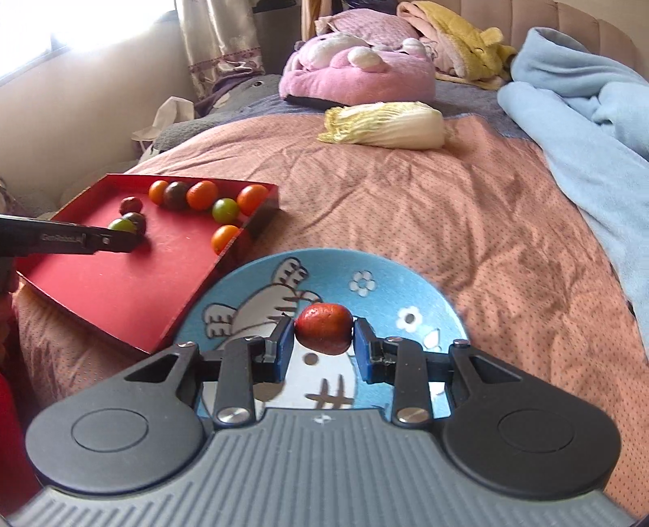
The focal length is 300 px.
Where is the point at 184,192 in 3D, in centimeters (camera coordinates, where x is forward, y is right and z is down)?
(35.6, -17.9, -7.9)

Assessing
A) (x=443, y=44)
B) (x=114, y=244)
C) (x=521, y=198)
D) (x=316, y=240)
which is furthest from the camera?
(x=443, y=44)

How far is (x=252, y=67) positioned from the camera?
1304 mm

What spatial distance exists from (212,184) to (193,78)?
1444mm

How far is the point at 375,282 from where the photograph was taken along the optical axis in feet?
0.830

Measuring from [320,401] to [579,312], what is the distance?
251 mm

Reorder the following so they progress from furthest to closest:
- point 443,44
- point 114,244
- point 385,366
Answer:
point 443,44, point 114,244, point 385,366

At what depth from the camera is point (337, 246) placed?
297 mm

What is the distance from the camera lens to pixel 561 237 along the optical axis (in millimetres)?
281

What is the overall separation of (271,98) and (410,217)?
2.174 ft

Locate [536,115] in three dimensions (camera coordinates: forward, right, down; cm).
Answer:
(38.6, 36.7, -23.8)

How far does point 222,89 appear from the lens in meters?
1.258

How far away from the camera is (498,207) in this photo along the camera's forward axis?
326 mm

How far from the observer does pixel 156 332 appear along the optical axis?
0.738ft

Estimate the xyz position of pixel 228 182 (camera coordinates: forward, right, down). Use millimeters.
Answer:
(362, -119, -89)

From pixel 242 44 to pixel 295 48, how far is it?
0.855 meters

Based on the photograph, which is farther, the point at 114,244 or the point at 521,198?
the point at 521,198

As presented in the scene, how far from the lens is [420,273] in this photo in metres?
0.252

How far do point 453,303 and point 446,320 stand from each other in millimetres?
31

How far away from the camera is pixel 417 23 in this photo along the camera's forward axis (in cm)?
97.0

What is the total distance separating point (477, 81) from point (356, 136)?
2.730 feet

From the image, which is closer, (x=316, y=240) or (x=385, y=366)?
(x=385, y=366)

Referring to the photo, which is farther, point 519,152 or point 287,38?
point 287,38
